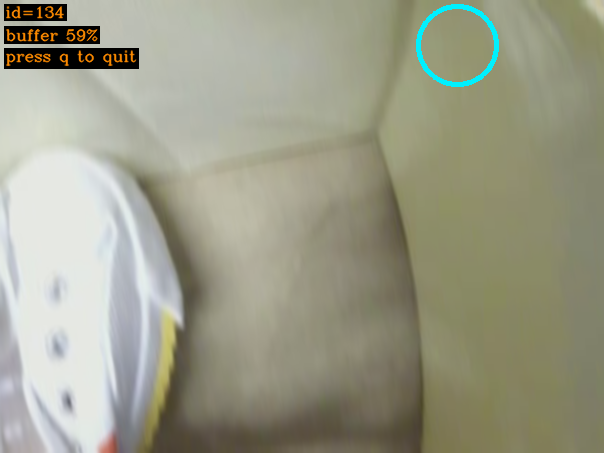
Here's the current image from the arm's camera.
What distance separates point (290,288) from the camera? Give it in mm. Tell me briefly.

Point (290,288) sits 192 millimeters from the camera.

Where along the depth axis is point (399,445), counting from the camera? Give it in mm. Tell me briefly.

Point (399,445) lies at roughly 183 millimeters from the camera.

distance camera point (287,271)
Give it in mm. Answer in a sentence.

From the viewpoint of this photo, point (287,271) is 193 millimeters away.

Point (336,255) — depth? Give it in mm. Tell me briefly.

Along the camera's viewing axis, point (336,255) is 191 millimeters out.

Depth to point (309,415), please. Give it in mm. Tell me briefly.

The depth of point (309,415) is 188 millimeters.

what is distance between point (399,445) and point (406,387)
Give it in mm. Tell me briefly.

From point (399,445) to point (406,387) it is 31 millimeters.

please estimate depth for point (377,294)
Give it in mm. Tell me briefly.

The photo places point (377,294) at a depth of 189 millimeters.

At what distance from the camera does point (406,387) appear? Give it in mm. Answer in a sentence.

From the viewpoint of this photo, point (406,387) is 185 millimeters away.

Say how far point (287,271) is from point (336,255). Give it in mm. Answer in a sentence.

The real-world distance between point (287,271) and point (336,255) is approximately 22 millimeters.

